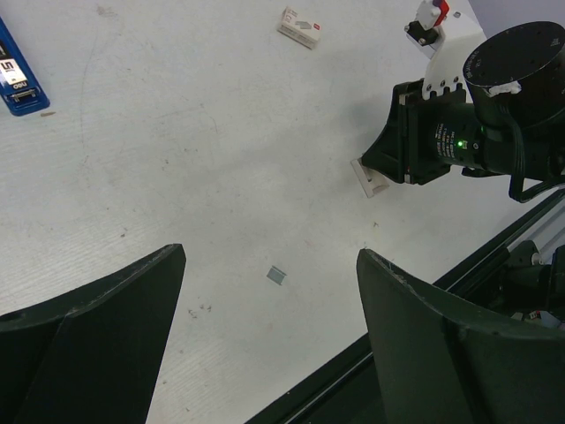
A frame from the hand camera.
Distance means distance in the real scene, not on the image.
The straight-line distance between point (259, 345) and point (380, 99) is 363 millimeters.
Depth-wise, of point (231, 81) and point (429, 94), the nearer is point (429, 94).
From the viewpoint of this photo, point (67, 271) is 300 millimeters away.
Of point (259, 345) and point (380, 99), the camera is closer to point (259, 345).
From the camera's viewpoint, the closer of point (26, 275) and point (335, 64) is point (26, 275).
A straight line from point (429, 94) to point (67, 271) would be 359 millimeters long.
